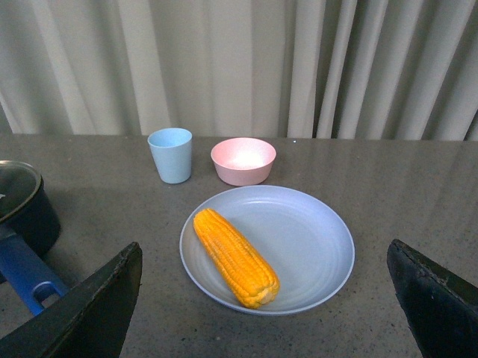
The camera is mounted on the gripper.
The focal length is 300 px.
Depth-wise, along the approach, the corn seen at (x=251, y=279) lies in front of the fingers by 5.7 inches.
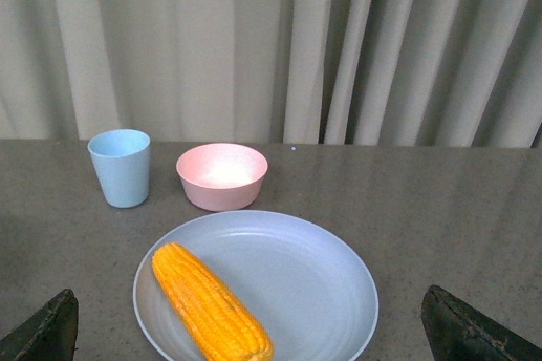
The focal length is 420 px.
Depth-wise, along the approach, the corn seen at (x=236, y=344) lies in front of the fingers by 5.6 inches.
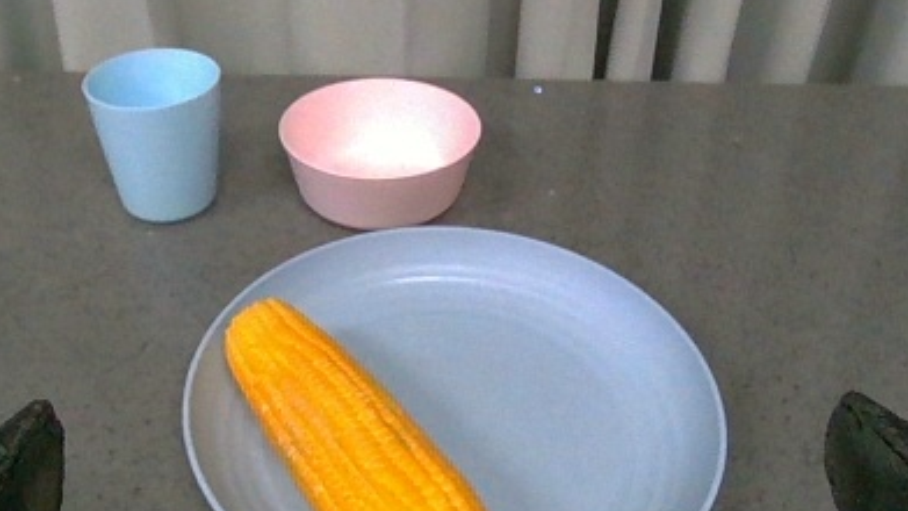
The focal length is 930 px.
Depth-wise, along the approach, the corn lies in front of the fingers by 5.9 inches.
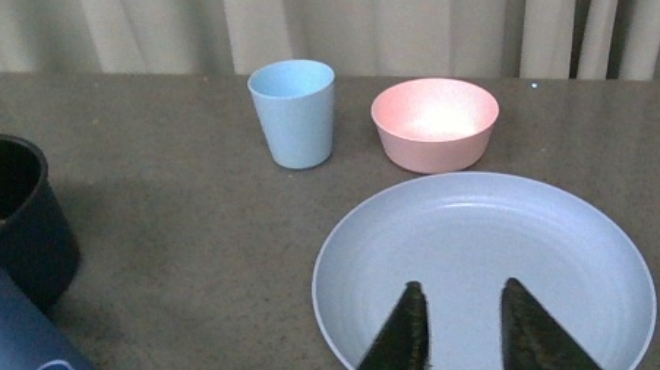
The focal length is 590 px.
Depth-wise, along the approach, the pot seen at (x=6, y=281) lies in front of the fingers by 6.4 inches.
